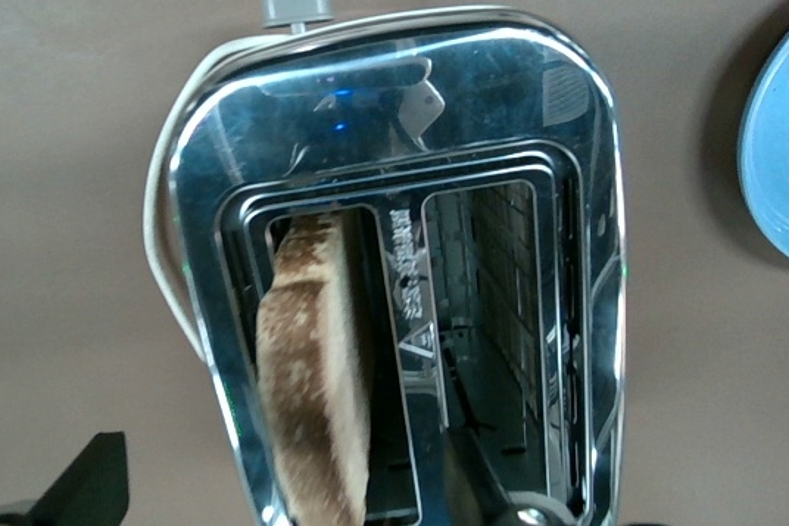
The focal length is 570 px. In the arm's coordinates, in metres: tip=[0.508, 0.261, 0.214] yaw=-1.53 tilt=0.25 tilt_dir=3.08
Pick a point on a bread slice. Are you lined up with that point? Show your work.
Bread slice: at (311, 358)
Going straight down, the gripper lands at: (288, 444)
Error right in the image: about 0.007 m
Error up in the image: about 0.025 m
Image right, in the arm's axes = (cos(yaw), sin(yaw)) = (cos(-1.53), sin(-1.53)) = (0.041, -0.999)
Image up, in the arm's axes = (-sin(yaw), cos(yaw)) = (0.999, 0.041)
Move = error right * image right + error up * image up = 0.007 * (0.041, -0.999) + 0.025 * (0.999, 0.041) = (0.025, -0.006) m
New position = tip + move = (0.508, 0.261) + (0.025, -0.006) = (0.533, 0.255) m
Length of the move = sqrt(0.025^2 + (-0.006)^2) = 0.026 m
Lined up (within 0.02 m)? 0.026 >= 0.02, so no
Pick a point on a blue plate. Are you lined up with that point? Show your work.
Blue plate: at (766, 125)
Going straight down, the gripper lands at: (288, 444)
Error right in the image: about 0.278 m
Error up in the image: about 0.052 m
Image right, in the arm's axes = (cos(yaw), sin(yaw)) = (cos(-1.53), sin(-1.53)) = (0.041, -0.999)
Image up, in the arm's axes = (-sin(yaw), cos(yaw)) = (0.999, 0.041)
Move = error right * image right + error up * image up = 0.278 * (0.041, -0.999) + 0.052 * (0.999, 0.041) = (0.063, -0.276) m
New position = tip + move = (0.508, 0.261) + (0.063, -0.276) = (0.571, -0.015) m
Length of the move = sqrt(0.063^2 + (-0.276)^2) = 0.283 m
Lined up (within 0.02 m)? 0.283 >= 0.02, so no
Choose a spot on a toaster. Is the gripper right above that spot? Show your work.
Toaster: at (458, 125)
Going straight down, the gripper lands at: (288, 444)
Error right in the image: about 0.052 m
Error up in the image: about 0.083 m
Image right, in the arm's axes = (cos(yaw), sin(yaw)) = (cos(-1.53), sin(-1.53)) = (0.041, -0.999)
Image up, in the arm's axes = (-sin(yaw), cos(yaw)) = (0.999, 0.041)
Move = error right * image right + error up * image up = 0.052 * (0.041, -0.999) + 0.083 * (0.999, 0.041) = (0.085, -0.049) m
New position = tip + move = (0.508, 0.261) + (0.085, -0.049) = (0.593, 0.212) m
Length of the move = sqrt(0.085^2 + (-0.049)^2) = 0.098 m
Lined up (within 0.02 m)? 0.098 >= 0.02, so no
